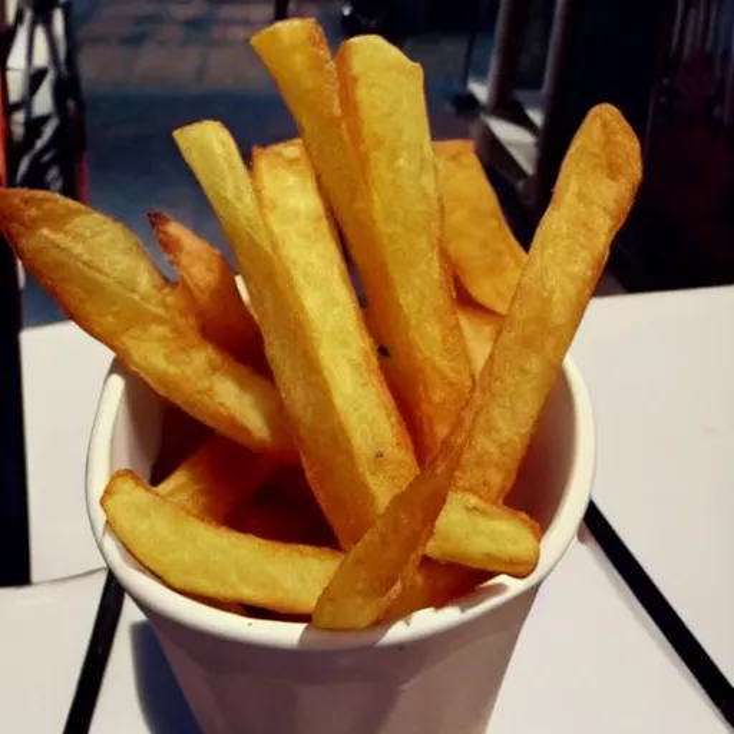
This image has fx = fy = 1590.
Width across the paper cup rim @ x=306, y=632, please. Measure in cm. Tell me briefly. To fit around the paper cup rim @ x=306, y=632, the fingers should spread 7.8 cm.
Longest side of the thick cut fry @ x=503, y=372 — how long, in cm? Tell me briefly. From one end to the other, the thick cut fry @ x=503, y=372 is roughly 9.8 cm.
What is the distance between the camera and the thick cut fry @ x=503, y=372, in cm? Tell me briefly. The thick cut fry @ x=503, y=372 is at a depth of 27.8 cm.
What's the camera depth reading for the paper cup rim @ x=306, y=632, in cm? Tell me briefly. The distance from the camera to the paper cup rim @ x=306, y=632 is 25.8 cm.
